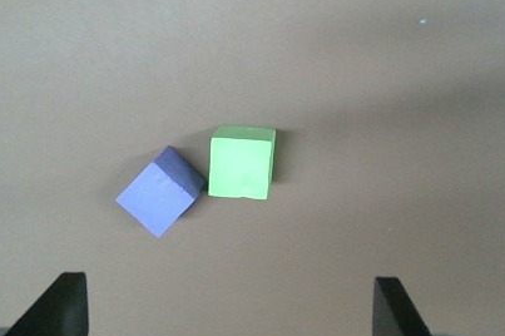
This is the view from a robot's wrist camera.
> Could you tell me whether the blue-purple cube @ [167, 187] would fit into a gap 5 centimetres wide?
No.
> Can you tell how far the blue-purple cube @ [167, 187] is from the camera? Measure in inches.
19.3 inches.
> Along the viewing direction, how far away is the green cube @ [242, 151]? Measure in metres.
0.478 metres.
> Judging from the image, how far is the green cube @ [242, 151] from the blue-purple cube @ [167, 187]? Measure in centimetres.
8.6 centimetres.
